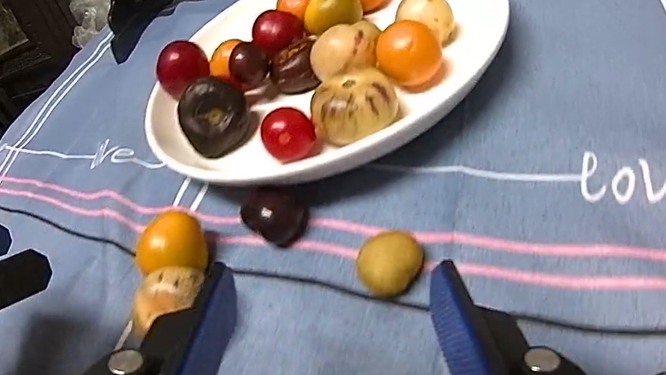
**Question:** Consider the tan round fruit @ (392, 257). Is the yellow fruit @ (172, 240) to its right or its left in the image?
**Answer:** left

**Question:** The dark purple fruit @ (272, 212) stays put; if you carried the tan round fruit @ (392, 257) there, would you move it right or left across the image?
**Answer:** left

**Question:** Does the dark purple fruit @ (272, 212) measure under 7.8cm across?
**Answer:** yes

